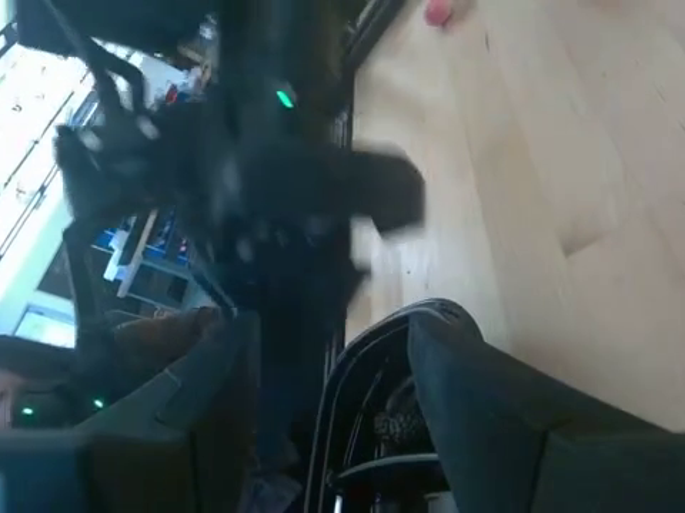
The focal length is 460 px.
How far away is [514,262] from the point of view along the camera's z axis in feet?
0.976

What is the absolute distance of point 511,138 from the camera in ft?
1.129

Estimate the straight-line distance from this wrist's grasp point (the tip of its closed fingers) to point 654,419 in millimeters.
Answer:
161

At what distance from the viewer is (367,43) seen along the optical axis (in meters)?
0.714

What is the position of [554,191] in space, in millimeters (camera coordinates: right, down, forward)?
(127, -39, 290)

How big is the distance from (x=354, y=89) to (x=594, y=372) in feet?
1.962

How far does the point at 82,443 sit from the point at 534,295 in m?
0.274

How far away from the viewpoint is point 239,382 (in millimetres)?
77

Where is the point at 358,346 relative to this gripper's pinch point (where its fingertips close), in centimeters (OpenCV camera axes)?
(1.0, 4.5, 21.6)

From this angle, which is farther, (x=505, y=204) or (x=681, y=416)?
(x=505, y=204)

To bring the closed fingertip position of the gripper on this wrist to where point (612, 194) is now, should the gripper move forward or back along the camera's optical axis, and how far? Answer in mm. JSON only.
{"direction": "forward", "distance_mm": 144}

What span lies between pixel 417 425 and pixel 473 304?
0.088 metres

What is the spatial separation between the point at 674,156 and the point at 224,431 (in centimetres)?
24.9

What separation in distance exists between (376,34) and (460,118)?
362 mm

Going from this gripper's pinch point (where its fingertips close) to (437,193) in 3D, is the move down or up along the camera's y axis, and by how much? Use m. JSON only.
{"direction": "up", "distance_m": 0.073}

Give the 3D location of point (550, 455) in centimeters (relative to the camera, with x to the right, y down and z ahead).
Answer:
(2.7, 2.7, 6.4)

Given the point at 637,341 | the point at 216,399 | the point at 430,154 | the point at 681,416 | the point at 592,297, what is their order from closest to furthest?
the point at 216,399 → the point at 681,416 → the point at 637,341 → the point at 592,297 → the point at 430,154

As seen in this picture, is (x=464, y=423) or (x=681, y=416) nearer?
(x=464, y=423)

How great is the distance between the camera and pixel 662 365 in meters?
0.203

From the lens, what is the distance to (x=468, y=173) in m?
0.376

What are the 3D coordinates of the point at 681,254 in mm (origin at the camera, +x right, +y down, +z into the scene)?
(145, -1, 212)

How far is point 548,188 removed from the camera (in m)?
0.294

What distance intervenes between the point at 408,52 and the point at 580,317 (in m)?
0.441

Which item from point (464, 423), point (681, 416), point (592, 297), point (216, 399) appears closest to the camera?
point (216, 399)

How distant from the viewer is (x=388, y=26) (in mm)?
680

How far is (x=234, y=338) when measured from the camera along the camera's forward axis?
0.084 metres

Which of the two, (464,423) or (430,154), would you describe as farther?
(430,154)
